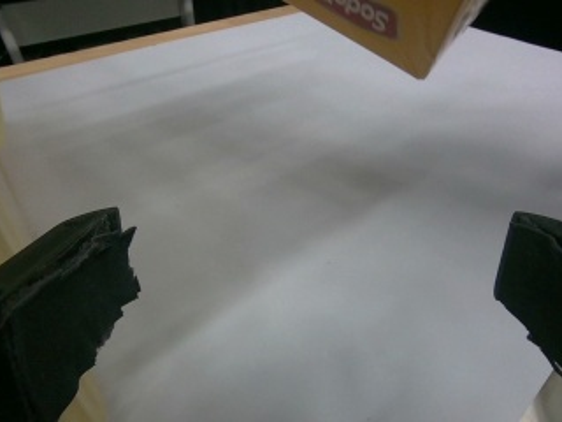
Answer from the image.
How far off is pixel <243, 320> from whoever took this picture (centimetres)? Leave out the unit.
19.9

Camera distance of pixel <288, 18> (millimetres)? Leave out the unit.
581

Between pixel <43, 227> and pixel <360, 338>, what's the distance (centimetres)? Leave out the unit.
20.7

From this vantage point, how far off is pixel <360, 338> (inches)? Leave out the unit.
7.6

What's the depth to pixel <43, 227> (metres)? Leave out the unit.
0.242

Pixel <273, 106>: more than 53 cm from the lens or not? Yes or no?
no

